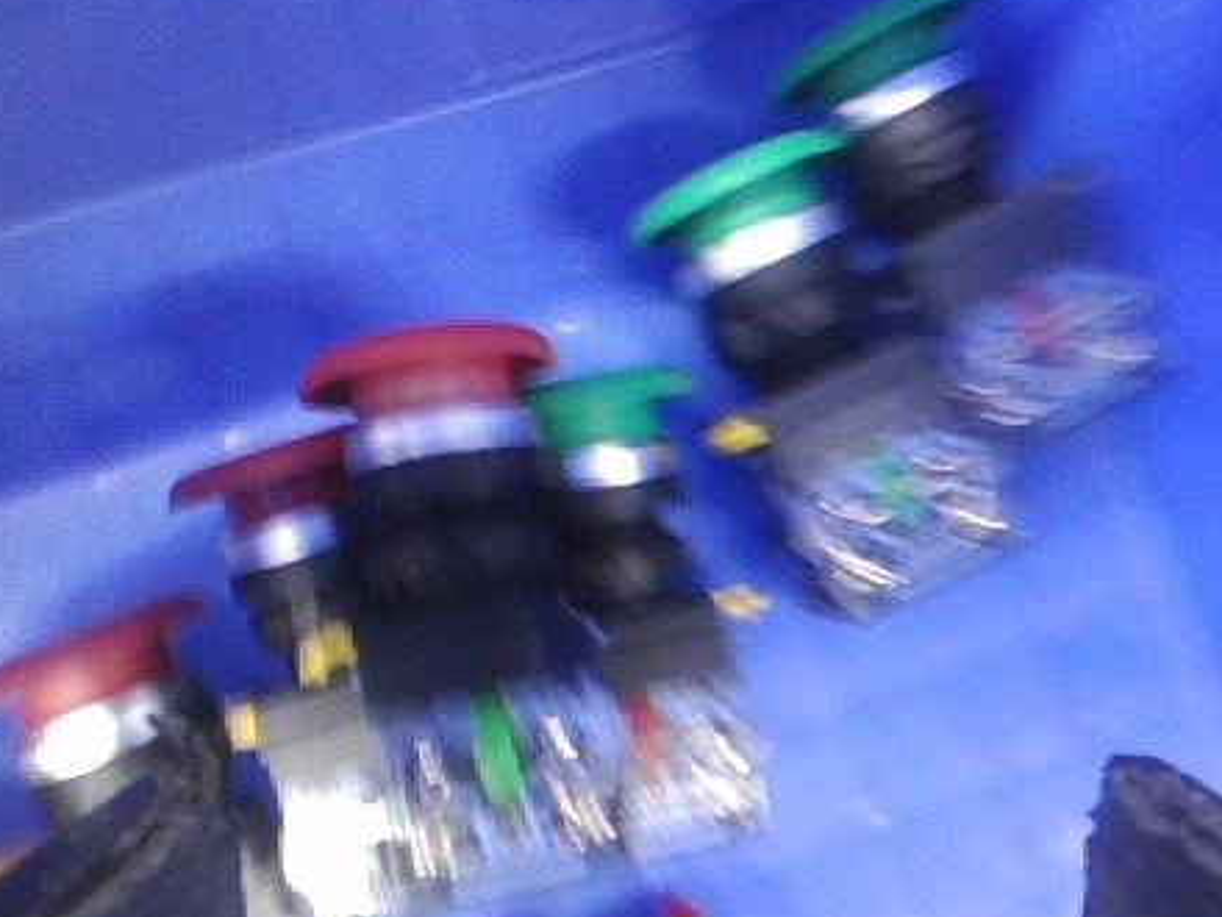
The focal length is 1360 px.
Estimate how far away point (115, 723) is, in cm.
19.9
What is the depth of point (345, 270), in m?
0.242
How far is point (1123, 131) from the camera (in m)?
0.229
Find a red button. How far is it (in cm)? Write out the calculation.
Location: (112, 657)
Edge pixels: (69, 634), (95, 698)
Size in pixels = sqrt((95 - 69)^2 + (698 - 634)^2) = 69 px
True size: about 1.0 cm
Depth = focal length * true size / size in pixels = 1360 * 1.0 / 69 = 19.7 cm
